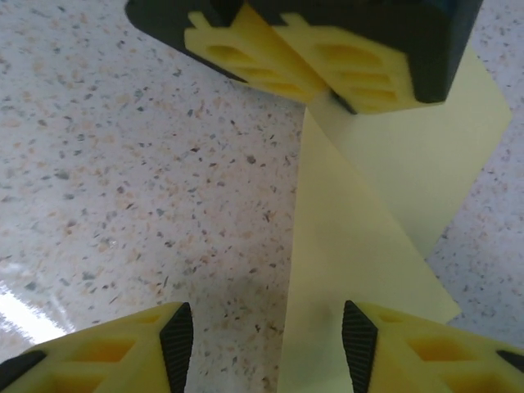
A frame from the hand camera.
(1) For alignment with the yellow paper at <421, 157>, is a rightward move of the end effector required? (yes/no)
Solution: yes
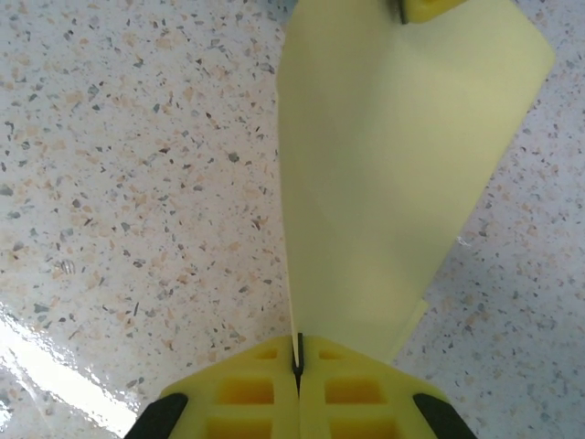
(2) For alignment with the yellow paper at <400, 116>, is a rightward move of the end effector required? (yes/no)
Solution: yes
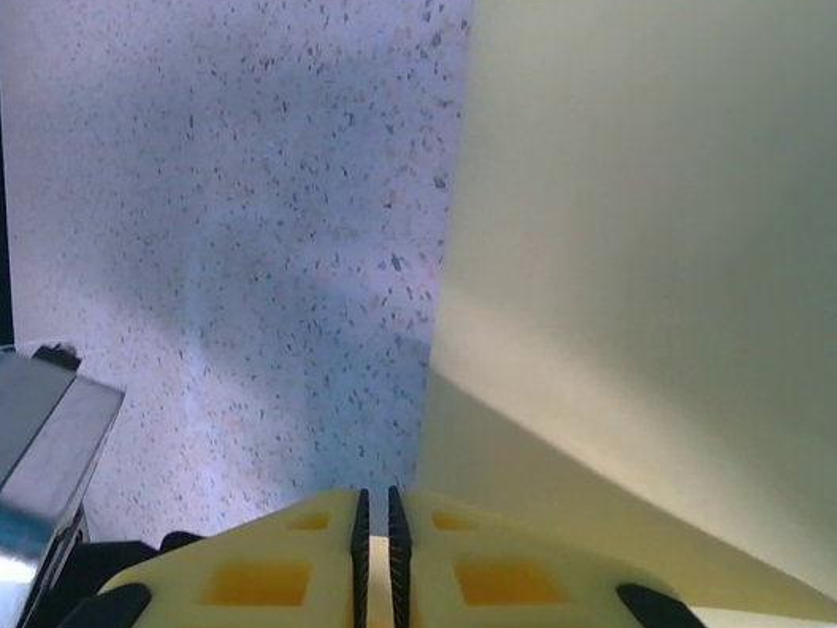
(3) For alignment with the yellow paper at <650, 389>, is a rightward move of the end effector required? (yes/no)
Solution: yes
